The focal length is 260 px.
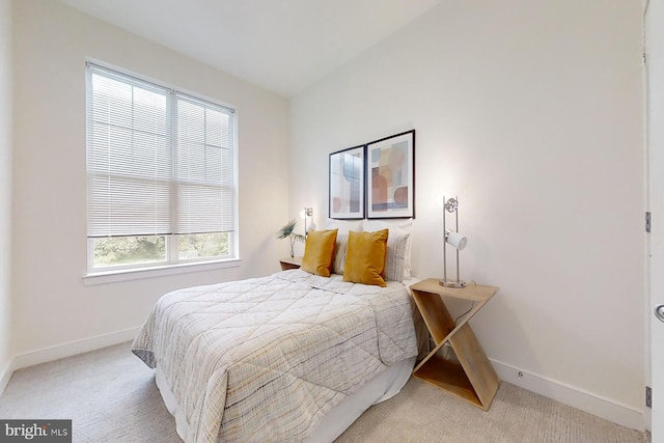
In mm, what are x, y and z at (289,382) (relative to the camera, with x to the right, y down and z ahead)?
(-191, 732, 1178)

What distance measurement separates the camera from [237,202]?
3.52m

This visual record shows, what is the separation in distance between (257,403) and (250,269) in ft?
8.79

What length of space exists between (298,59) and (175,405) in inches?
134

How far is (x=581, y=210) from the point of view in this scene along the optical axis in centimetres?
163

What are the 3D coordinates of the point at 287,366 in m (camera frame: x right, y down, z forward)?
(-0.20, 0.67, 1.19)

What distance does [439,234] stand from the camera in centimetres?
232

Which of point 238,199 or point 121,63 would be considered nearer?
point 121,63

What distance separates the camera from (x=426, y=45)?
2.40m

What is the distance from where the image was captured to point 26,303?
214 centimetres

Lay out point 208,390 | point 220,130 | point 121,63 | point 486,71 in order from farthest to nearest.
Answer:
point 220,130 → point 121,63 → point 486,71 → point 208,390

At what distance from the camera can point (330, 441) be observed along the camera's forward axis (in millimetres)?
1369

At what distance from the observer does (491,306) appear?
2.01 metres

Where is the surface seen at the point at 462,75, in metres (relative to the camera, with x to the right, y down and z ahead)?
(1.09, -1.23, 2.17)

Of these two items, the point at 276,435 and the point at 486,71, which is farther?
the point at 486,71

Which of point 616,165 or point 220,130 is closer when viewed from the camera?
point 616,165

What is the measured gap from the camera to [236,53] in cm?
295

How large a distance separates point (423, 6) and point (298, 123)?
6.85 feet

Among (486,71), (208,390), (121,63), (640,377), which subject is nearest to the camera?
(208,390)

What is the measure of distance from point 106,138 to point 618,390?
4.43 meters

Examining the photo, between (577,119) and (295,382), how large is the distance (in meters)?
2.26

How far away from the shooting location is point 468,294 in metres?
1.73

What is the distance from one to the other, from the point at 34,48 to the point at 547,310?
4.49 metres
